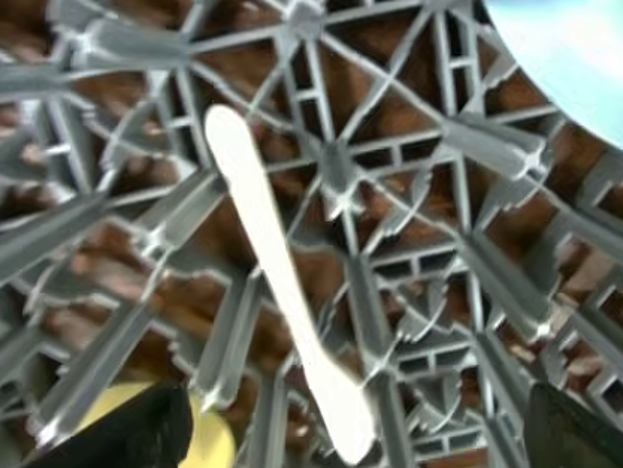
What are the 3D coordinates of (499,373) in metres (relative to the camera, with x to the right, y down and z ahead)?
(0.087, 0.064, 0.219)

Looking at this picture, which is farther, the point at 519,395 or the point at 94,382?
the point at 519,395

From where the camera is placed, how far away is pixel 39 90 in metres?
0.189

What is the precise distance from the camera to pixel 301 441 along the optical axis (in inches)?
10.47

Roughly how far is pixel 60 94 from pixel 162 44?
0.059 meters

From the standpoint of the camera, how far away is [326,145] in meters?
0.203

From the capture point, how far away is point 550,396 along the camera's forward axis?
0.082 meters

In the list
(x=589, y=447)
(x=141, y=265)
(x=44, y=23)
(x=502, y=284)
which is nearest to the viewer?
(x=589, y=447)

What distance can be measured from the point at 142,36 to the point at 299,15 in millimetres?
65

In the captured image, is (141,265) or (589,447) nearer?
(589,447)

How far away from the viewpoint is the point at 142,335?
227 millimetres

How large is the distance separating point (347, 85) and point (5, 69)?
122 mm

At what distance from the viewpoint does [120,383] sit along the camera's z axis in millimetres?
241

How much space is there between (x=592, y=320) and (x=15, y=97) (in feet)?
0.847

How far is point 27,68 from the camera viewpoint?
7.20 inches

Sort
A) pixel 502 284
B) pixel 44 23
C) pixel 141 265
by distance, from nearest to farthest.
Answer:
pixel 502 284
pixel 44 23
pixel 141 265

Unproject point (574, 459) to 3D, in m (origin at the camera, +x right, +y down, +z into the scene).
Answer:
(0.040, 0.035, 0.071)

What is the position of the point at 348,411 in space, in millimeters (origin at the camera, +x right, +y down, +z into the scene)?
(16, 76, 208)

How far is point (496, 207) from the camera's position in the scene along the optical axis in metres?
0.209

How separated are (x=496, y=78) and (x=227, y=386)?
0.155m

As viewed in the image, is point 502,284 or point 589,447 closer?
point 589,447

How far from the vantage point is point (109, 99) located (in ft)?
0.664

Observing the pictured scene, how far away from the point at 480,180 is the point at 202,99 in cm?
12.5
